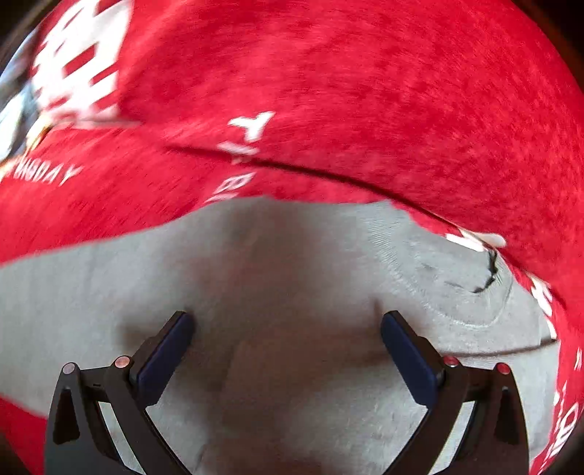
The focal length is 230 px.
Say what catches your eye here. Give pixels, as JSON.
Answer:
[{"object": "red blanket", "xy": [292, 168]}, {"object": "dark loose thread", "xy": [492, 266]}]

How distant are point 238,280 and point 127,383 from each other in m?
0.084

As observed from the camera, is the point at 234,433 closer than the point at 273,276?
Yes

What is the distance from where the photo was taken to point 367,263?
135mm

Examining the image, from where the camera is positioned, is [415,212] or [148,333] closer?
[148,333]

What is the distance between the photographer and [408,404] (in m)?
0.086

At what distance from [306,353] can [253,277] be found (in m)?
0.052

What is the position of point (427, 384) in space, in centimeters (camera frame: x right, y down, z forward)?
(5.3, 5.1, 6.1)

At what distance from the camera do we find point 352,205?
0.156 m

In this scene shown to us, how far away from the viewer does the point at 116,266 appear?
125 millimetres

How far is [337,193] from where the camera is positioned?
15.9 centimetres

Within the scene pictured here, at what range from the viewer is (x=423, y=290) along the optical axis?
0.125 metres

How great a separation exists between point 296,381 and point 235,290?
6.0 cm

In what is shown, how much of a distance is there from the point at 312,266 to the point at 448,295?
3.85 inches

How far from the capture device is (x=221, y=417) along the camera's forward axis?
85 millimetres

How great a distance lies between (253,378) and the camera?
98mm

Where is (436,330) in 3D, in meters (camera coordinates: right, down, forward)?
(0.092, 0.050, 0.109)

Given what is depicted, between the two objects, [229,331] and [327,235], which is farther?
[327,235]
